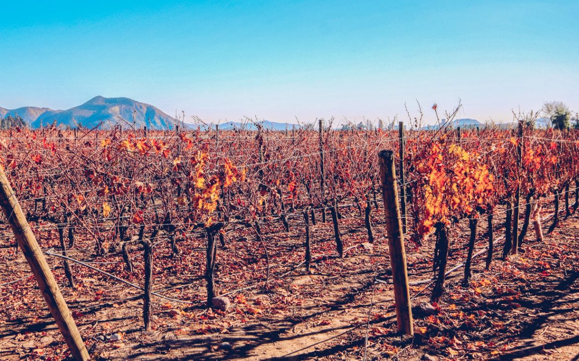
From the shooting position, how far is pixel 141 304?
475cm

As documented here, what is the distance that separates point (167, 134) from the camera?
11.4m

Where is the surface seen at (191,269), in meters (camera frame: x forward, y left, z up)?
(6.02, 1.78, -1.61)

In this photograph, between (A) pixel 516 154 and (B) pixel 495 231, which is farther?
(B) pixel 495 231

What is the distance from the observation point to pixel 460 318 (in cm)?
405

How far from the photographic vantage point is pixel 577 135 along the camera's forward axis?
425 inches

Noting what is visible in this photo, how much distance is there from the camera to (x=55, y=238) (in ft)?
25.7

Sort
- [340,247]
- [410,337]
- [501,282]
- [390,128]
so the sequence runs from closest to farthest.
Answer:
[410,337] < [501,282] < [340,247] < [390,128]

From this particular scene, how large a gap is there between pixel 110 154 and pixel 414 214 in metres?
5.63

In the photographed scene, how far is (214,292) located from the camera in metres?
4.64

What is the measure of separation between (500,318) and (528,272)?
1.84 metres

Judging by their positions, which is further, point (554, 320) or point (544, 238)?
point (544, 238)

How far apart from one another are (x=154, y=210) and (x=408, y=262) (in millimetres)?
5241

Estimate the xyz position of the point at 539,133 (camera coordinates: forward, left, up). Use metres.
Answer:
(13.88, -10.40, 1.95)

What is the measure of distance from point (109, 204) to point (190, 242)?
3.50 meters

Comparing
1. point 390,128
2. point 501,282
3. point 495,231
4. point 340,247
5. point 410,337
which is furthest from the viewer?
point 390,128

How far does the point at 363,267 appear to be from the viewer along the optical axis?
5879 mm

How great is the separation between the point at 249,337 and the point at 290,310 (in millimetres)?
809

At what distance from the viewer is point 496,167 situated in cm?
552

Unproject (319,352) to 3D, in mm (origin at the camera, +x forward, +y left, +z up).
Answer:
(3537, -323, -1825)

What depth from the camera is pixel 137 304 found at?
4.73 meters

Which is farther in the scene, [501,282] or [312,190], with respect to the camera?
[312,190]

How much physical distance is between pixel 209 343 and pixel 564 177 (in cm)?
857
